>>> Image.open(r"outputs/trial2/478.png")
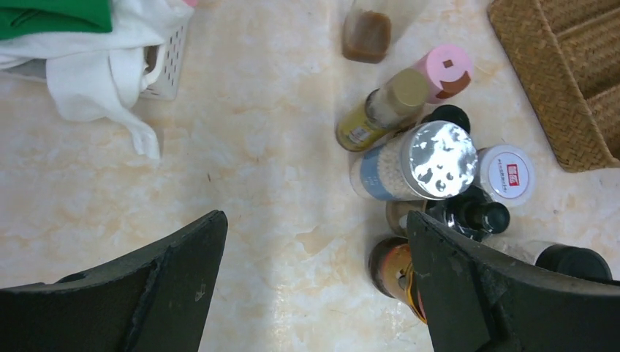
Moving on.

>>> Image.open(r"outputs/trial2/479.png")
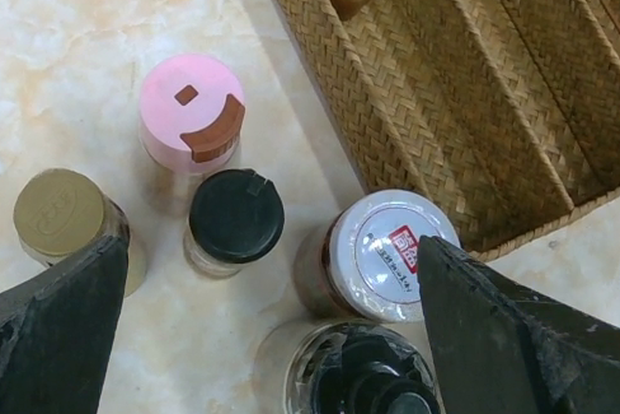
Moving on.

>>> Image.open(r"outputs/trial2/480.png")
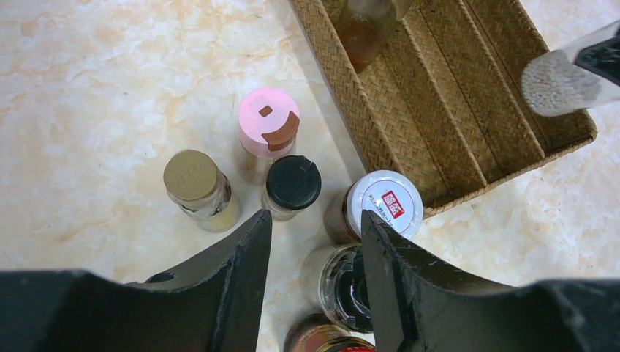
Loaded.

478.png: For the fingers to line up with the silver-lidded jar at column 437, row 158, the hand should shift 8.8 cm to the right.
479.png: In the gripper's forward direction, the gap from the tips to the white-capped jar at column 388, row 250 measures 5.5 cm.
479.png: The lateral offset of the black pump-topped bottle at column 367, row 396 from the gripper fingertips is 3.6 cm to the right.
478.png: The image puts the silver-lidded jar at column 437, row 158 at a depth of 22.8 cm.
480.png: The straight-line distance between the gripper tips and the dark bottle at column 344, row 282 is 8.6 cm.
